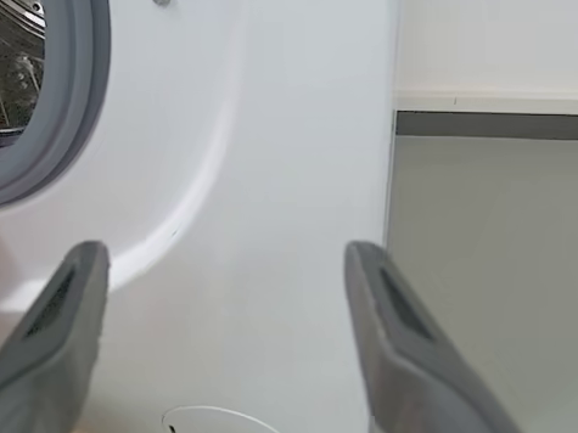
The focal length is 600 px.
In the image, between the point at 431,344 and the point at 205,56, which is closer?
the point at 431,344

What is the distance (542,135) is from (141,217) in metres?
0.755

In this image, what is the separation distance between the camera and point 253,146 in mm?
287

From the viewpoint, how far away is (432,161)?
3.055 feet

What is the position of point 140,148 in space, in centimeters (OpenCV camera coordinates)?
(-8.4, -3.8, 32.7)

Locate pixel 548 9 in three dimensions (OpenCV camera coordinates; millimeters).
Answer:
(337, -273, 824)

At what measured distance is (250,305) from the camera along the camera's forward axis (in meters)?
0.369

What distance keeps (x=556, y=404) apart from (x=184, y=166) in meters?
0.483

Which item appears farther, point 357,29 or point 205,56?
point 205,56

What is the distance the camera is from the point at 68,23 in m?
0.278

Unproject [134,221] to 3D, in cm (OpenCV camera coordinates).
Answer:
(-9.7, 0.3, 36.3)

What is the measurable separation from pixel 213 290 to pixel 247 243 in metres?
0.049

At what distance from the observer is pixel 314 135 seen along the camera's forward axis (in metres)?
0.279

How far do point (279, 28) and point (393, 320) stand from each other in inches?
7.14

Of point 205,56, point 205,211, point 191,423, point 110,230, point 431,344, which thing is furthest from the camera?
point 191,423

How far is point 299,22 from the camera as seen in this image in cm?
24.3

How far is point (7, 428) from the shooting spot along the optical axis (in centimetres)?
7.0

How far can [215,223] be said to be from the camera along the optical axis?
0.324m

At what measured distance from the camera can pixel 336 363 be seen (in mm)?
396

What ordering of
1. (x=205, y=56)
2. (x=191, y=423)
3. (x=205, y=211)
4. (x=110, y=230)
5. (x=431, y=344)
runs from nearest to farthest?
1. (x=431, y=344)
2. (x=205, y=56)
3. (x=205, y=211)
4. (x=110, y=230)
5. (x=191, y=423)

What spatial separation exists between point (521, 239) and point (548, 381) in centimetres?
21.3

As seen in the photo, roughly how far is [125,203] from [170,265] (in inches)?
1.87
